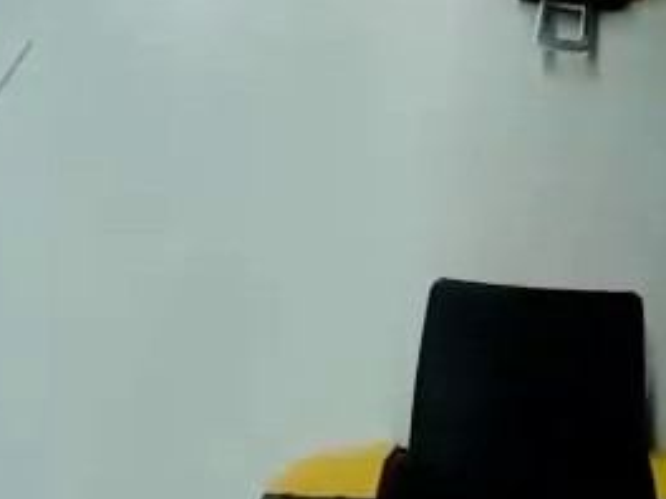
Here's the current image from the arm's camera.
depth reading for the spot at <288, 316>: 6.4 inches
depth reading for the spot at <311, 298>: 6.4 inches
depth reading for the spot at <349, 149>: 7.4 inches
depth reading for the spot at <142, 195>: 8.2 inches
